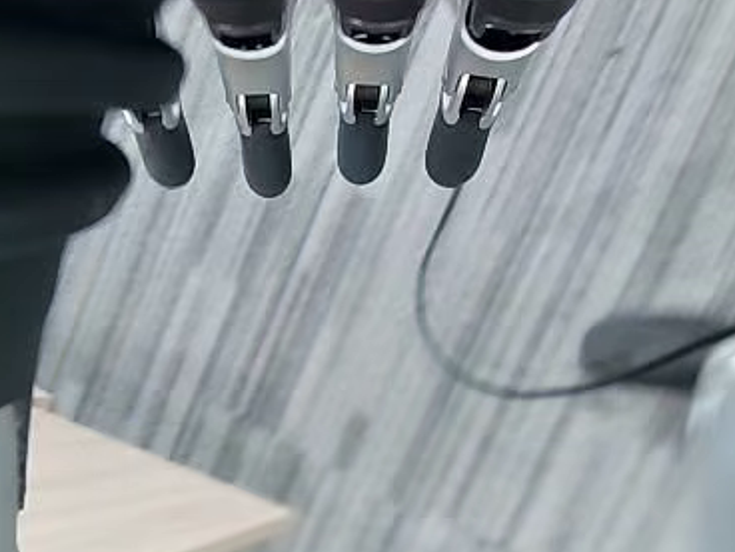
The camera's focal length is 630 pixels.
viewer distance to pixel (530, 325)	64.9 centimetres
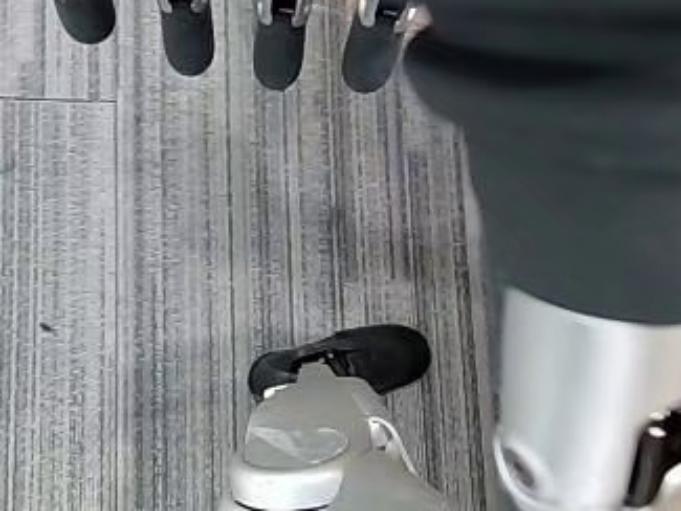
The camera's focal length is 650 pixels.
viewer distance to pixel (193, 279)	65.2 centimetres
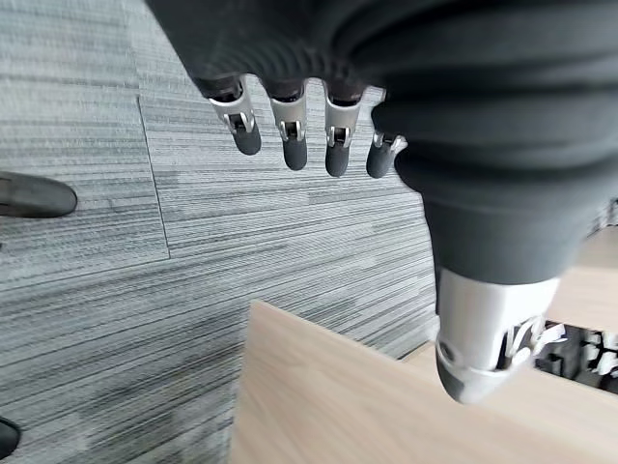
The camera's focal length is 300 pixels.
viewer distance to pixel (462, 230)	6.5 centimetres
